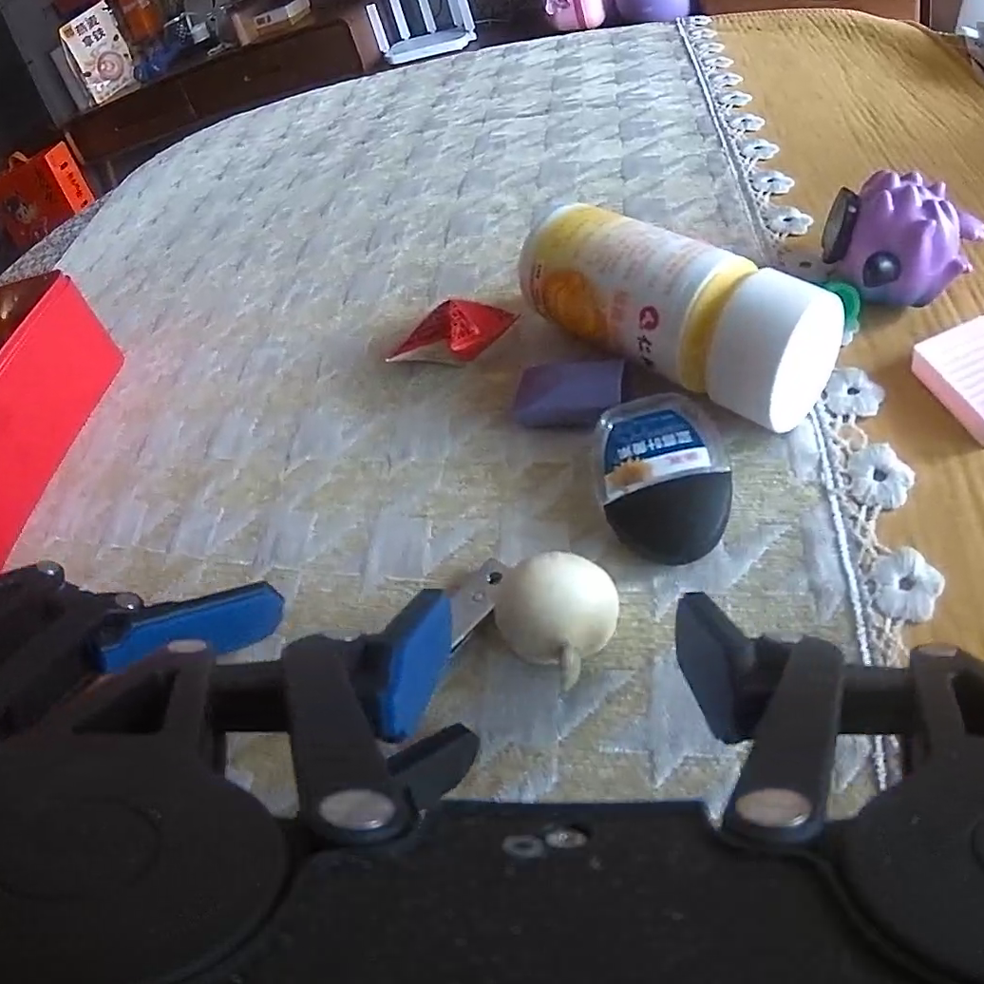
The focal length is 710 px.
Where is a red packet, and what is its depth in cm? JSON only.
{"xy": [456, 332], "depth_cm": 24.5}
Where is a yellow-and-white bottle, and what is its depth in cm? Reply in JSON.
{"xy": [679, 312], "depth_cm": 20.2}
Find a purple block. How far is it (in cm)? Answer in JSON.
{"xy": [570, 392], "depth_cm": 22.3}
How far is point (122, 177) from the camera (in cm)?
197.5
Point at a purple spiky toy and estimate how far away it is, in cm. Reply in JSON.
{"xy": [907, 250], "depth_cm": 21.2}
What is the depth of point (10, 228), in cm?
191.4
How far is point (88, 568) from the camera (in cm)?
23.4
